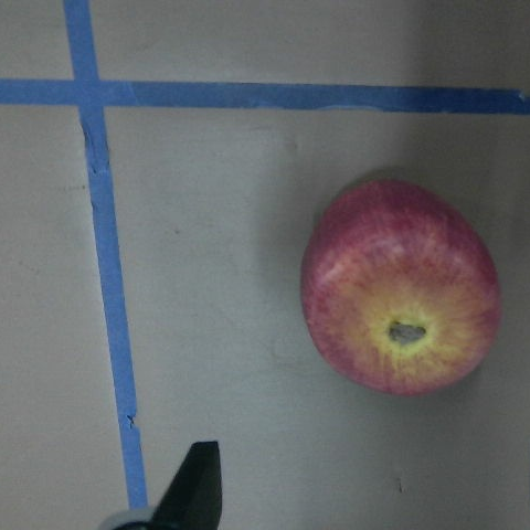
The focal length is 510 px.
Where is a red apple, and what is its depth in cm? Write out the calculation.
Location: (400, 287)
Edge pixels: (308, 244), (493, 337)
Size in the image = √((493 - 308)² + (337 - 244)²) = 207 px
True size ≈ 7.4 cm
Depth = focal length × true size / size in the image = 510 × 7.4 / 207 = 18.2 cm
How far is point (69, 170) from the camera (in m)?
0.215
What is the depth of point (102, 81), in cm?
20.4
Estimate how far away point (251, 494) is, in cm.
27.2
